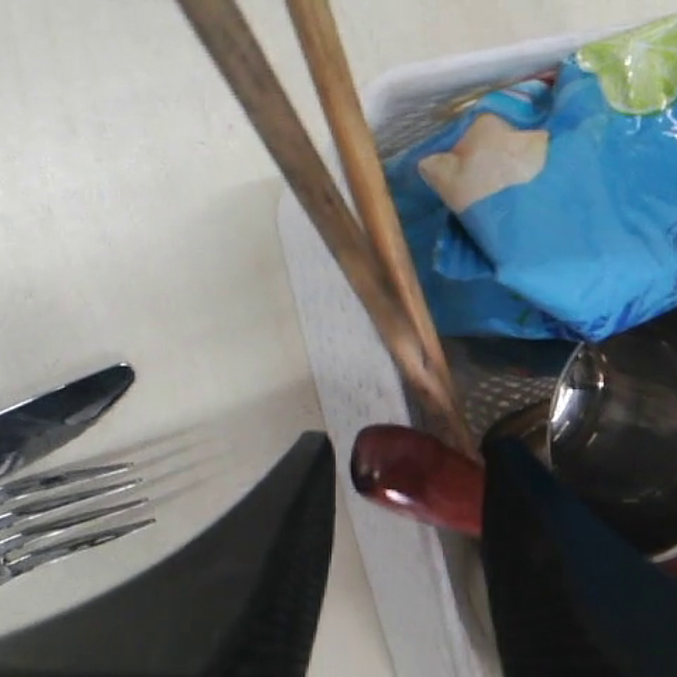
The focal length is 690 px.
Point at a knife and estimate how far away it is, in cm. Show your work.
Location: (13, 437)
Edges: (22, 403), (46, 453)
Apparent size = √((46 - 22)² + (453 - 403)²) = 55 px
Physical size ≈ 1.6 cm
Distance = focal length · physical size / apparent size = 690 · 1.6 / 55 = 20.1 cm
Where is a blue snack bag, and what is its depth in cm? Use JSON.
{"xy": [567, 210], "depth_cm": 12.9}
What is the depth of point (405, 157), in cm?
17.3
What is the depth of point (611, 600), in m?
0.069
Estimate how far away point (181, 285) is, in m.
0.208
